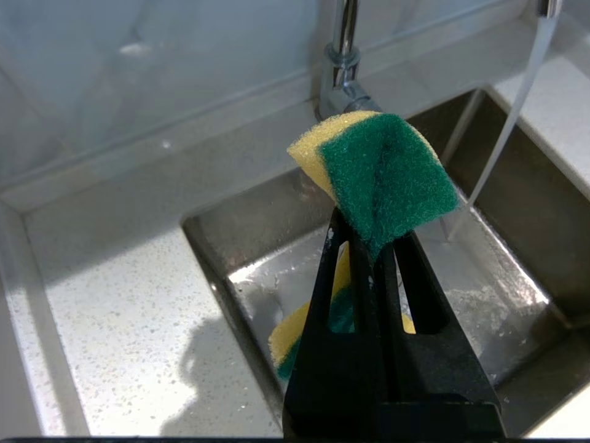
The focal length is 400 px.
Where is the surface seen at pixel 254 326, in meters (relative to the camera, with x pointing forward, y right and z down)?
(0.578, -0.057, 0.149)

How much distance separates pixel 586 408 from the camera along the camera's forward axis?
388 millimetres

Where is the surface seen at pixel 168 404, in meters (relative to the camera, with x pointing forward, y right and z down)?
(0.413, -0.126, 0.184)

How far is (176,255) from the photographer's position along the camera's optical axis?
496 mm

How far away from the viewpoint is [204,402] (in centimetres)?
41.3

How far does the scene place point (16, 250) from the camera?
49.0 cm

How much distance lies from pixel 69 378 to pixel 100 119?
0.292 m

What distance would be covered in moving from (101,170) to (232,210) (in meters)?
0.174

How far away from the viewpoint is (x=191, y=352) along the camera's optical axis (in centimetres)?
43.8

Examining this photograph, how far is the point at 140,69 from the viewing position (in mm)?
487

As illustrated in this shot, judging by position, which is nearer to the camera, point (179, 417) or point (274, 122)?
point (179, 417)

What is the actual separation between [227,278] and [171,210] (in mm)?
141

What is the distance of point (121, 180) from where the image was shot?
22.13 inches

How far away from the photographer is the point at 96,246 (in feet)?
1.665

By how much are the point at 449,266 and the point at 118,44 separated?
1.867 feet

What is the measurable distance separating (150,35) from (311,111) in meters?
0.242

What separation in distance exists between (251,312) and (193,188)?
0.631ft

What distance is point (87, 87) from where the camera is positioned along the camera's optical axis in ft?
1.548

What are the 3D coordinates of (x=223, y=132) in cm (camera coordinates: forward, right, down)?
(60.1, -10.2, -12.9)

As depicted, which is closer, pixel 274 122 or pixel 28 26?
pixel 28 26
